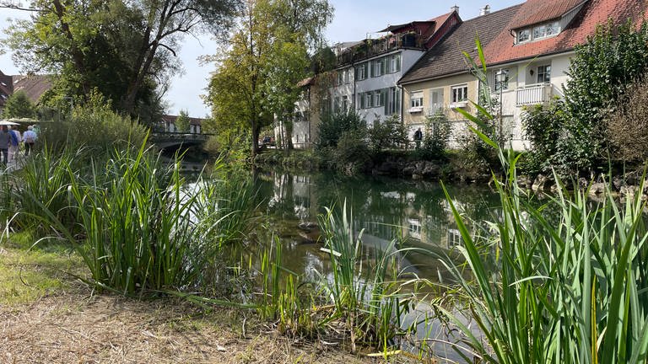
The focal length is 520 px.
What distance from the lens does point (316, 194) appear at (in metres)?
20.5

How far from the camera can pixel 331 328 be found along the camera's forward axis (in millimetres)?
4062

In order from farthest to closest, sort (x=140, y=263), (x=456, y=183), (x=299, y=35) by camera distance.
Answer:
1. (x=299, y=35)
2. (x=456, y=183)
3. (x=140, y=263)

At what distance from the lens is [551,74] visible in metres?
25.5

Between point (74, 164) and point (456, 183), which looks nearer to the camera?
point (74, 164)

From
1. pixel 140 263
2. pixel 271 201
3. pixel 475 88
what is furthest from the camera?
pixel 475 88

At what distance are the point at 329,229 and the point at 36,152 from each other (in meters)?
6.99

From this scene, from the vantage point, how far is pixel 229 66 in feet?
136

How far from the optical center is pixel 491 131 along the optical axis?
7.30 feet

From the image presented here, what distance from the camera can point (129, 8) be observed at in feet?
94.8

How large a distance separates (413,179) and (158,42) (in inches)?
677

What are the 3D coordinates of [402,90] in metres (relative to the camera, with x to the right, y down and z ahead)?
(5.51, -6.40, 36.53)

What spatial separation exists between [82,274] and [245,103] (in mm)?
38989

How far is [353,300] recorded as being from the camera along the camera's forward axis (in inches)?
163

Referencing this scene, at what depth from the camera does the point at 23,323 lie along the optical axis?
340cm

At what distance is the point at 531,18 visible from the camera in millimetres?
27844

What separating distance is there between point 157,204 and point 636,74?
63.5ft

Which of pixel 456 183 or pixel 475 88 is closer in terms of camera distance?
pixel 456 183

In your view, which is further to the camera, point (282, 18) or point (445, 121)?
point (282, 18)

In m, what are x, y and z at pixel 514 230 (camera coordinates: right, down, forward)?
(0.78, 0.20, 2.14)

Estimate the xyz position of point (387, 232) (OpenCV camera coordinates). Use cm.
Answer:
(139, 109, 1137)

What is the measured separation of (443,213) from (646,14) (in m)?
14.8

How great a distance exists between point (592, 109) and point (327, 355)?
19.4 meters
